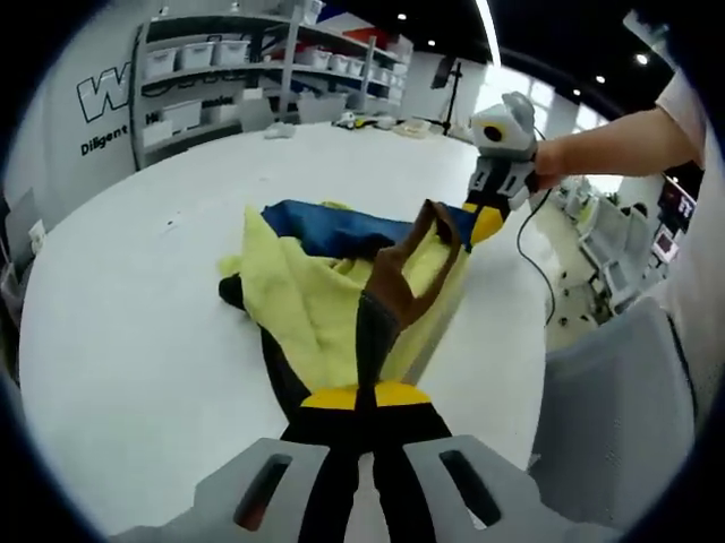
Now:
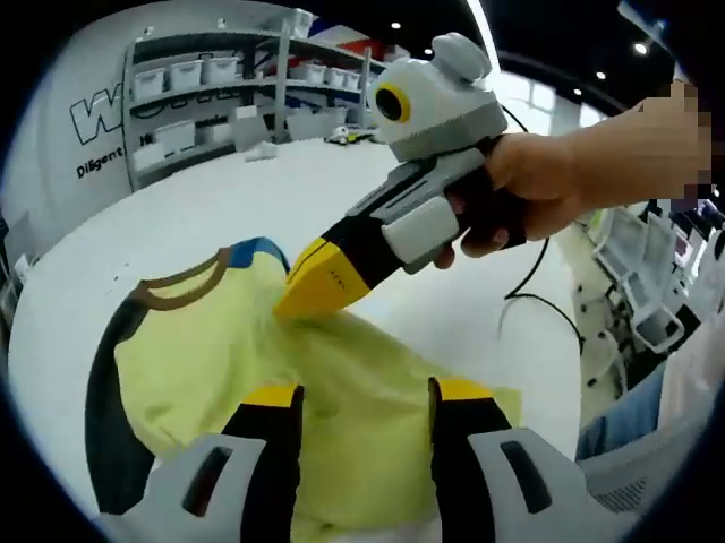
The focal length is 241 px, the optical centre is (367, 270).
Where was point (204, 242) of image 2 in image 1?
[253, 196]
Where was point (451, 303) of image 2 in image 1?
hidden
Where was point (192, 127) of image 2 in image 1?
[198, 106]
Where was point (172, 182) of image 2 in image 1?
[195, 155]
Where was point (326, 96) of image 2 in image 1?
[328, 82]
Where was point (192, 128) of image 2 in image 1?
[198, 108]
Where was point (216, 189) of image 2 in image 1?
[247, 160]
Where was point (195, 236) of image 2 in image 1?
[242, 193]
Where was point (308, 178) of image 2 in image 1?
[327, 155]
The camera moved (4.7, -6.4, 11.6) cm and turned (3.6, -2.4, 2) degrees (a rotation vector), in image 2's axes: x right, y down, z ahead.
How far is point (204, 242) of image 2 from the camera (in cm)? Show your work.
Same point in image 1: (253, 196)
Lens distortion: too large to triangulate
Depth by eye ≈ 30.6 cm
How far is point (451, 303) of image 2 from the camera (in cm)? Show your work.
Same point in image 1: hidden, so can't triangulate
Depth by eye ≈ 26.1 cm
